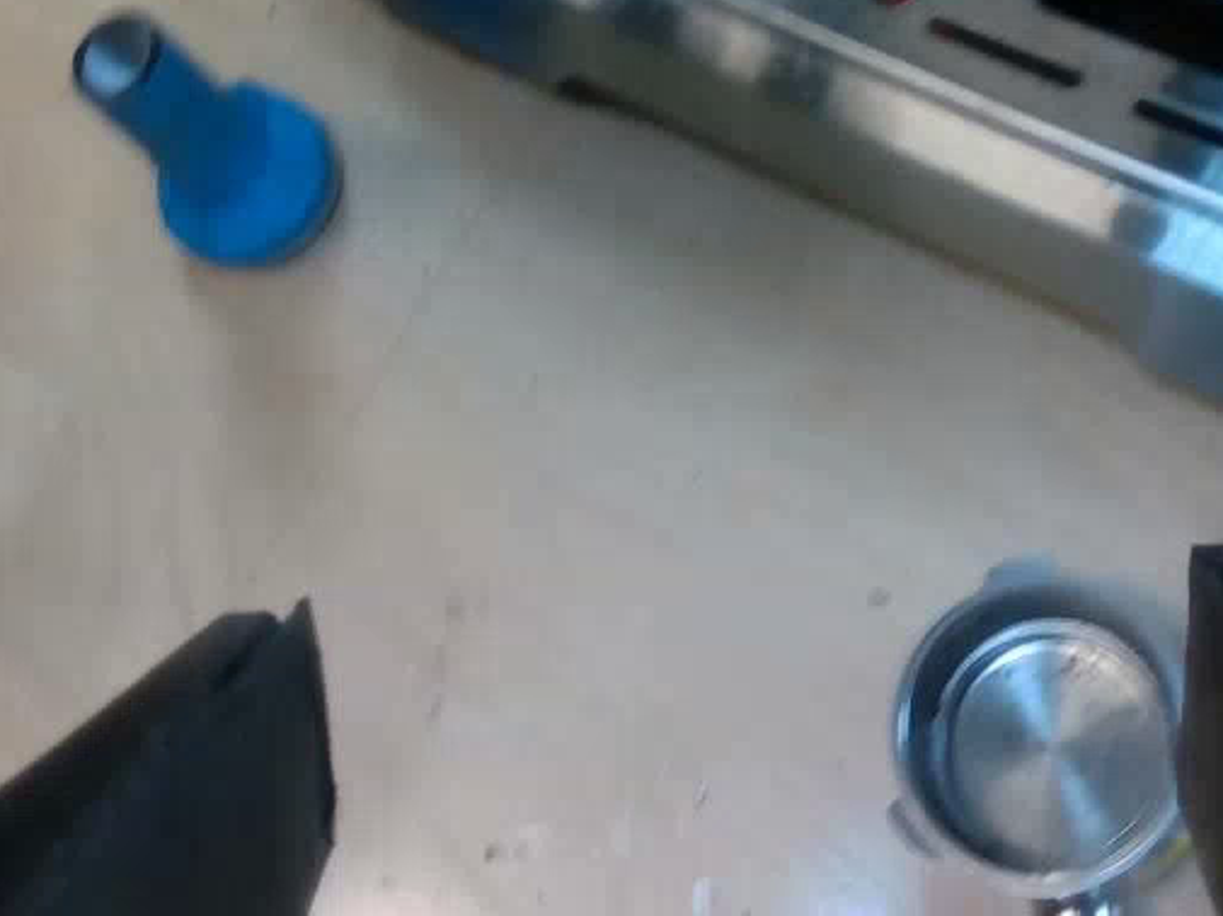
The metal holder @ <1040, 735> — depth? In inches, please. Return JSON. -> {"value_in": 12.3}
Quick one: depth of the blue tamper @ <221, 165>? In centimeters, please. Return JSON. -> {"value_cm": 39.1}
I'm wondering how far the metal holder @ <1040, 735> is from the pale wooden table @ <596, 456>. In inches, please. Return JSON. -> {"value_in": 5.0}
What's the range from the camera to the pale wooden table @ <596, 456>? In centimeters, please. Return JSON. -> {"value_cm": 37.3}
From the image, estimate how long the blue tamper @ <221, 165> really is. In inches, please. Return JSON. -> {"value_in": 2.9}
